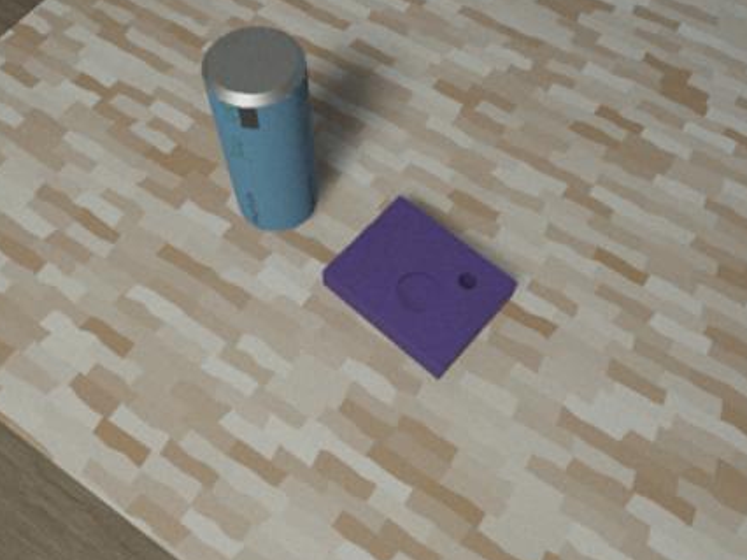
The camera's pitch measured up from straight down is 25°.
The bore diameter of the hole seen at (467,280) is 1.1 centimeters.
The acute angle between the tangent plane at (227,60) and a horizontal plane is 0°.
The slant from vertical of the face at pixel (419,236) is 90°.
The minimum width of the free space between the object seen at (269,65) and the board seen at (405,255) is 3.7 centimeters.
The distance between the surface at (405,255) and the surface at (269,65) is 14.4 centimeters.
